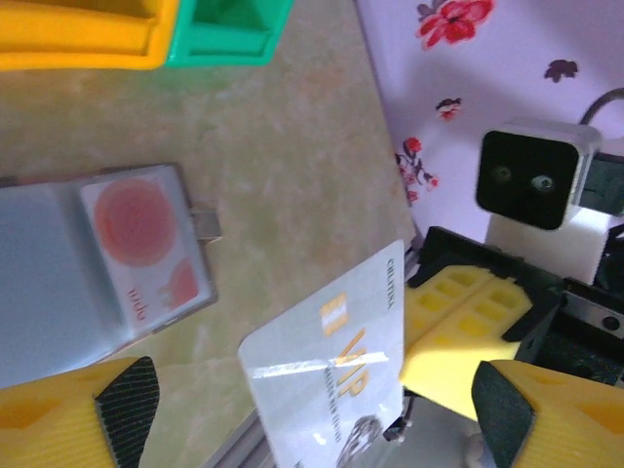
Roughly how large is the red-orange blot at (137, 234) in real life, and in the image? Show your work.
Actual size ~ 5.2 cm
Edge pixels: (121, 179), (147, 264)
Size in pixels = sqrt((147 - 121)**2 + (264 - 179)**2) = 89 px
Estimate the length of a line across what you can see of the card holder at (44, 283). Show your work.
Actual size ~ 9.9 cm
Edge pixels: (93, 175), (115, 352)
Size in pixels = sqrt((115 - 93)**2 + (352 - 175)**2) = 178 px
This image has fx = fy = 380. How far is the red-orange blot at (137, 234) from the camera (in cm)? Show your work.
Depth = focal length * actual size / size in pixels = 380 * 5.2 / 89 = 22.2 cm
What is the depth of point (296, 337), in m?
0.092
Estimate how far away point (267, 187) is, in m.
0.357
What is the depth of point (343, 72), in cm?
54.7
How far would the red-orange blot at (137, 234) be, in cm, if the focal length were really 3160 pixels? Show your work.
Depth = focal length * actual size / size in pixels = 3160 * 5.2 / 89 = 184.6 cm
